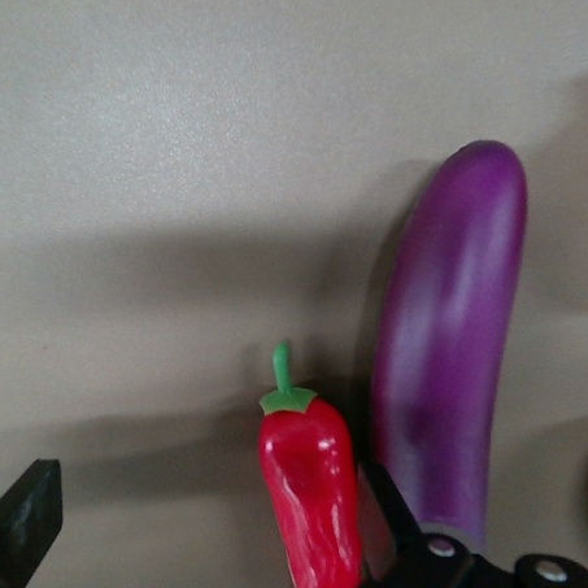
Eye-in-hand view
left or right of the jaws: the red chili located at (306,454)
Right
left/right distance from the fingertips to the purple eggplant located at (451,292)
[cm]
7.2cm right
